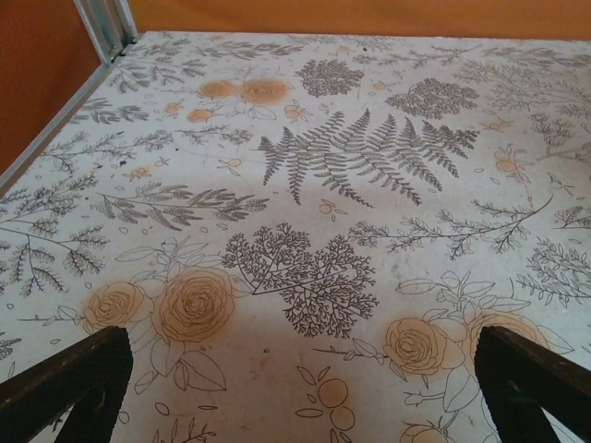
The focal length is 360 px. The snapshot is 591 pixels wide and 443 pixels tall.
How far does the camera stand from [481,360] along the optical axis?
92 millimetres

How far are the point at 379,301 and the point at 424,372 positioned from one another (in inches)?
1.45

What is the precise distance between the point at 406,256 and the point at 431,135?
11.0 cm

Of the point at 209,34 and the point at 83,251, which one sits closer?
the point at 83,251

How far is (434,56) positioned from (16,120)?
0.381 m

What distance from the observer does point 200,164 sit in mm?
245

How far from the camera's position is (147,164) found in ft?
0.811

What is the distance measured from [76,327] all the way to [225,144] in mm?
147

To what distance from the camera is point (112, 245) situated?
0.204 m

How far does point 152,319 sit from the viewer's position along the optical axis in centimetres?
17.3

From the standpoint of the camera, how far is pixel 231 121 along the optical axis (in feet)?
0.907

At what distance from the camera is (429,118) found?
0.269 m

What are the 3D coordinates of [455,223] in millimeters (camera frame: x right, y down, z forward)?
(91, 2, 205)

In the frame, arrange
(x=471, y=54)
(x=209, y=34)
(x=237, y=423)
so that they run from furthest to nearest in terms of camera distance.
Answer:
(x=209, y=34), (x=471, y=54), (x=237, y=423)

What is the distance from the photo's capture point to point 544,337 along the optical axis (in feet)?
0.530

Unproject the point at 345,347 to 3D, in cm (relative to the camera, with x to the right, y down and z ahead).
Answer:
(2.2, 5.7, 16.2)

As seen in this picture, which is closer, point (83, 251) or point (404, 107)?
point (83, 251)

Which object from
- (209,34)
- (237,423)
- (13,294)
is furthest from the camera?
(209,34)

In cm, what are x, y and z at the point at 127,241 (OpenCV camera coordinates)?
(-9.6, 1.2, 20.5)

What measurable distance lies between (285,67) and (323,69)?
35 mm

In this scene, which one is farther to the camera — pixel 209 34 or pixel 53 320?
pixel 209 34

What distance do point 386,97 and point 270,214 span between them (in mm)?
151

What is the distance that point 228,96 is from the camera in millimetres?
299
